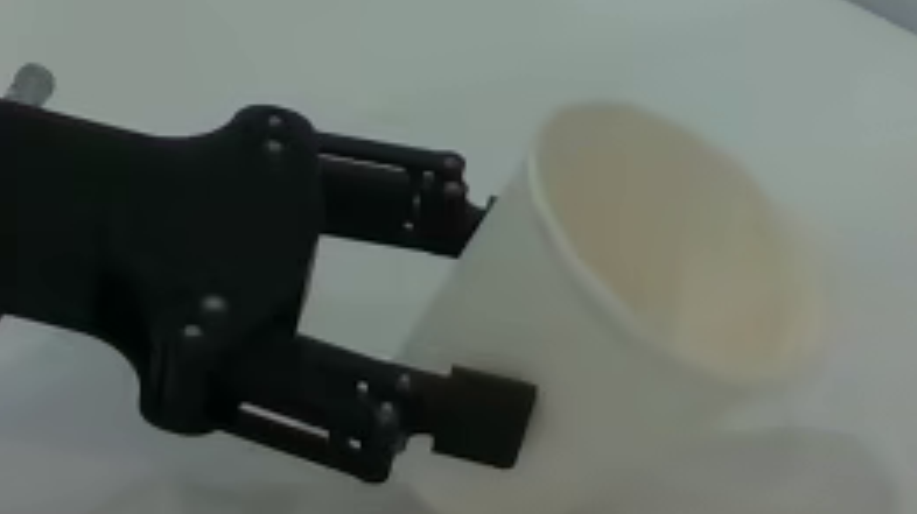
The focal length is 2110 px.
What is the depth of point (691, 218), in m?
0.47
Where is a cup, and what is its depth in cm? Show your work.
Position in the image: (677, 250)
Edge pixels: (491, 214), (675, 452)
Apparent size = √((675 - 491)² + (452 - 214)²) = 301 px
Real size ≈ 6.2 cm
Depth = focal length × real size / apparent size = 2110 × 6.2 / 301 = 43.5 cm
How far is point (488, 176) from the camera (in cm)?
66.2
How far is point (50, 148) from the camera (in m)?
0.44
